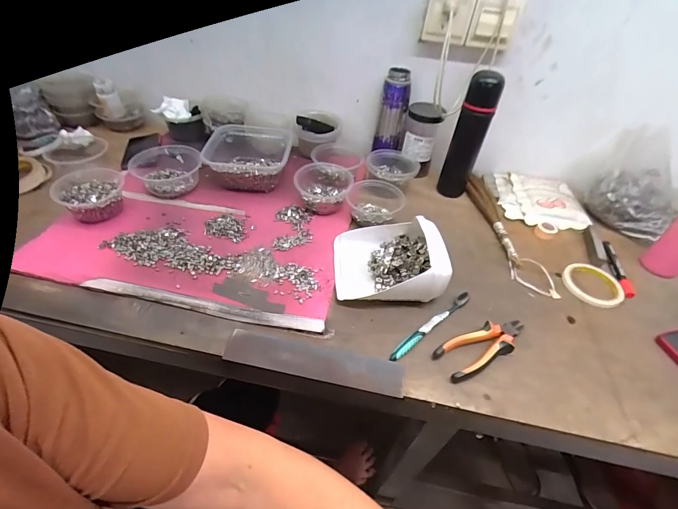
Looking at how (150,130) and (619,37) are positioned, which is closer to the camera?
(619,37)

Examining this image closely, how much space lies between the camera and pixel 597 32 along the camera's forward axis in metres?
0.655

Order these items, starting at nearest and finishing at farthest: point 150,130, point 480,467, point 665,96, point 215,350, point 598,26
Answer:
point 215,350 < point 598,26 < point 665,96 < point 150,130 < point 480,467

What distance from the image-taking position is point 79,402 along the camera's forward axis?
223 mm

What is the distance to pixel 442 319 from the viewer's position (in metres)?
0.537

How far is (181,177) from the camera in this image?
0.723 m

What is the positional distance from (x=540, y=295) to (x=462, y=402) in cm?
26.7

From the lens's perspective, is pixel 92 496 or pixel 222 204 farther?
pixel 222 204

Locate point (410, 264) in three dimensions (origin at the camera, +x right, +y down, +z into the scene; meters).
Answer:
(0.119, 0.017, 0.569)

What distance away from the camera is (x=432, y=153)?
0.778 meters

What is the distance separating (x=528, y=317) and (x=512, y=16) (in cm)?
56.2

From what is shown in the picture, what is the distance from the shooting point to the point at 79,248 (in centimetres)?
57.5

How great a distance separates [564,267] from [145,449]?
697 mm

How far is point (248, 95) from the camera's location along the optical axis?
38.31 inches

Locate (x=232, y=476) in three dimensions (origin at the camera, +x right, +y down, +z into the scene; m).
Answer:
(-0.090, 0.187, 0.288)

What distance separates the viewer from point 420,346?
50.3cm

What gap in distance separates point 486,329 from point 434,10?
2.057 feet

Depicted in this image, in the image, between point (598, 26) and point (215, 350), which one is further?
point (598, 26)

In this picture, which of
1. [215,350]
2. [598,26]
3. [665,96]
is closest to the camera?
[215,350]

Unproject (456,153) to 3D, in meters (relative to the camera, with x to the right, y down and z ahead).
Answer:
(0.255, -0.219, 0.741)

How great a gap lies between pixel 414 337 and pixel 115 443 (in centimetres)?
37.9

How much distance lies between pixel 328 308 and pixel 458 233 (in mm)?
330

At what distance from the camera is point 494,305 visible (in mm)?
575
